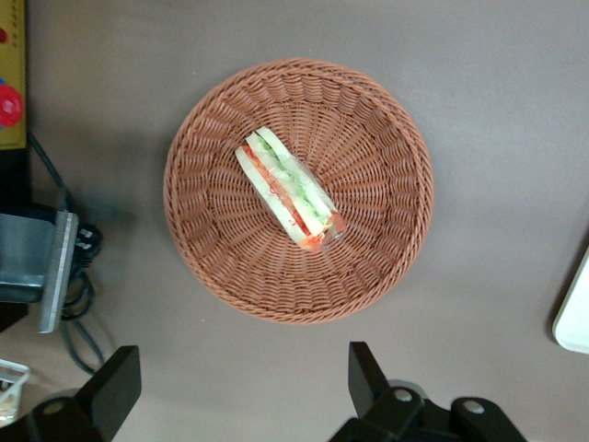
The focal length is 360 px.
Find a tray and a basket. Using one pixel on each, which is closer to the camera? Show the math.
Tray: at (574, 319), depth ≈ 47.1 cm
Basket: at (386, 239), depth ≈ 42.6 cm
Compare the depths: 42.6 < 47.1
Closer to the camera: basket
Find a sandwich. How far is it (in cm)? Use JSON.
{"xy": [286, 189], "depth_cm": 34.5}
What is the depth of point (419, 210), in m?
0.382
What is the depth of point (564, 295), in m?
0.470
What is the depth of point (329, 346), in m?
0.500
